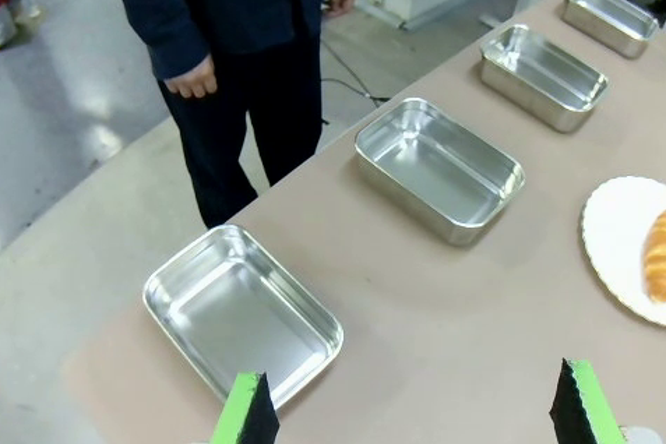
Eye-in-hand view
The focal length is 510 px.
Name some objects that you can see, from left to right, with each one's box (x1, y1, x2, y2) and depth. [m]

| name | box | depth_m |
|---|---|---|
| rectangular metal tray | [142, 225, 343, 408] | 0.515 |
| rectangular metal tray | [356, 98, 525, 246] | 0.621 |
| rectangular metal tray | [480, 25, 609, 133] | 0.740 |

